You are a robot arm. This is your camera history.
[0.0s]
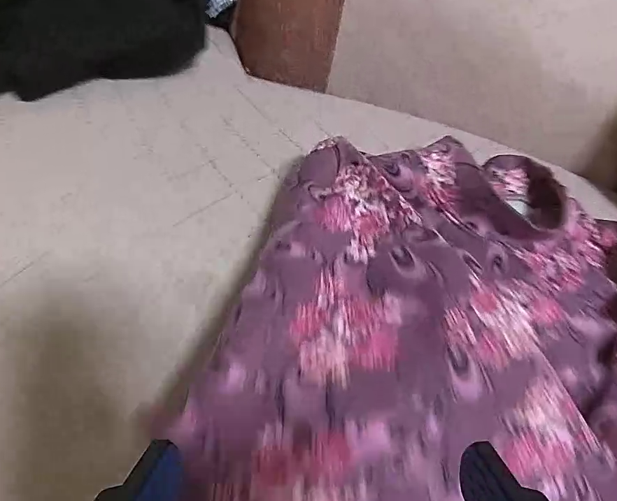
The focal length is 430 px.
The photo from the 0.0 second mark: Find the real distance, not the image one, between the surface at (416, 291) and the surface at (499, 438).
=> Approximately 93mm
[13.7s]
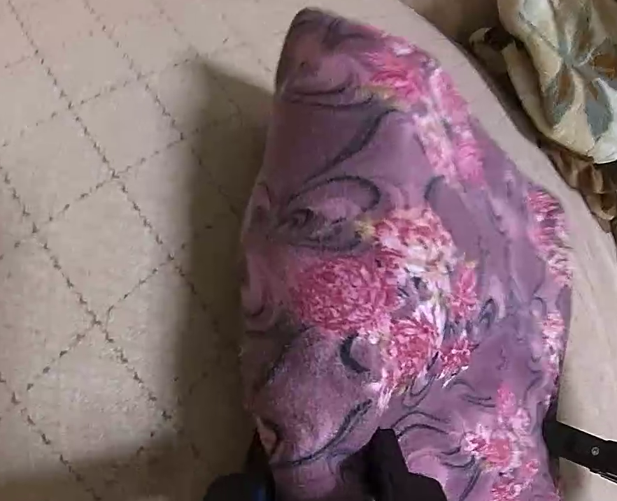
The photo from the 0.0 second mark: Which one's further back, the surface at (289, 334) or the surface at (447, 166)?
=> The surface at (447, 166)
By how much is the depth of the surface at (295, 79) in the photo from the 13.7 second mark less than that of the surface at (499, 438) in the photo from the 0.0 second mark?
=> 59mm
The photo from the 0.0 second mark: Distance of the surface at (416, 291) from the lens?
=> Approximately 234mm
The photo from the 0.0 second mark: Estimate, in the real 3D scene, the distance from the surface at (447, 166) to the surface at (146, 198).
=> Approximately 213mm
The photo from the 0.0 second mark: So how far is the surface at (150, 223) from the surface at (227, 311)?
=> Approximately 83mm
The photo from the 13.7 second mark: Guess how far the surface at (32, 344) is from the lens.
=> Approximately 101mm
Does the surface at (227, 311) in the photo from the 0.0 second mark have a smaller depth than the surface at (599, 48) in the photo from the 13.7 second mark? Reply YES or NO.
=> YES
